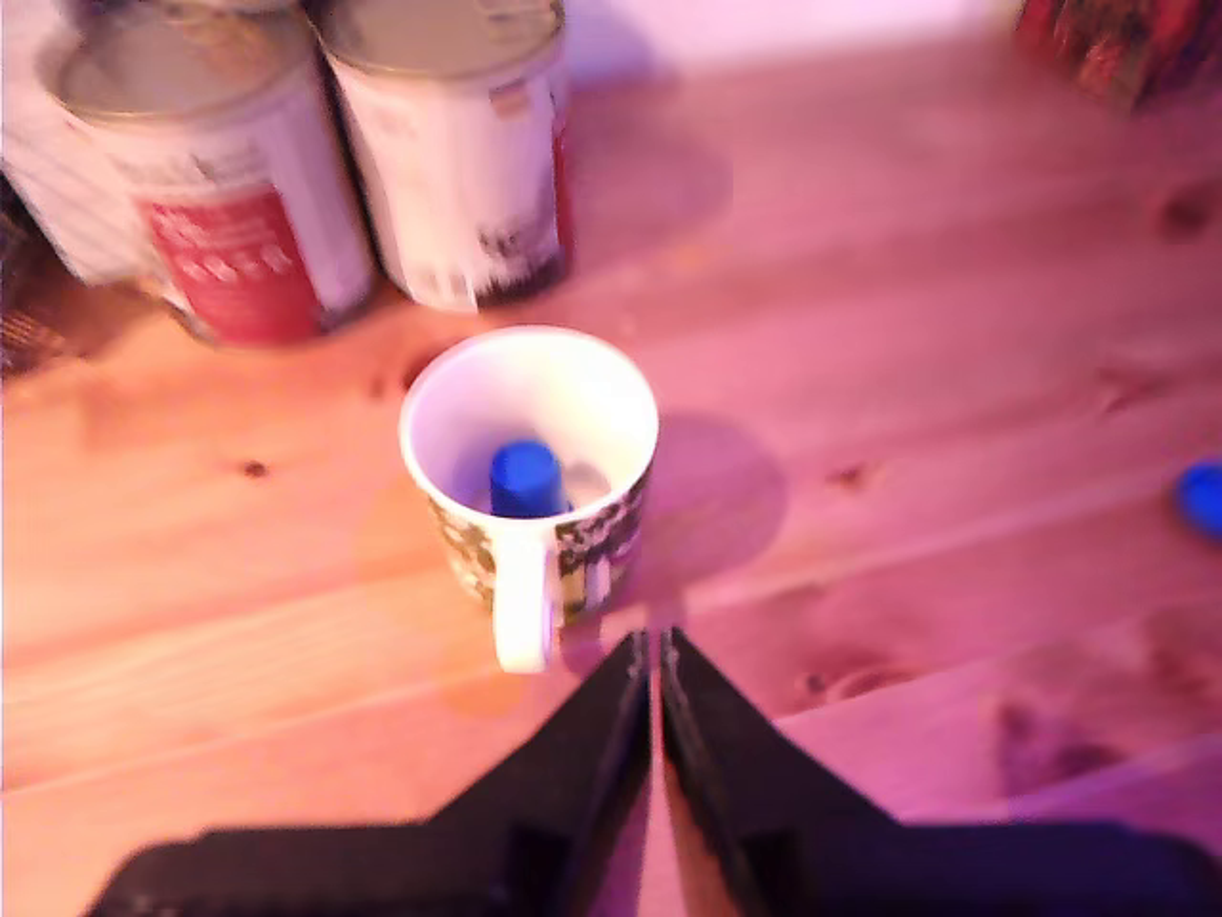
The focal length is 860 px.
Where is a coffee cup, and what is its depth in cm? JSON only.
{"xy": [575, 409], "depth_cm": 31.9}
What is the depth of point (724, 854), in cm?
7.5
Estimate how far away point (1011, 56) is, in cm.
58.0
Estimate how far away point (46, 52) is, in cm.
32.0
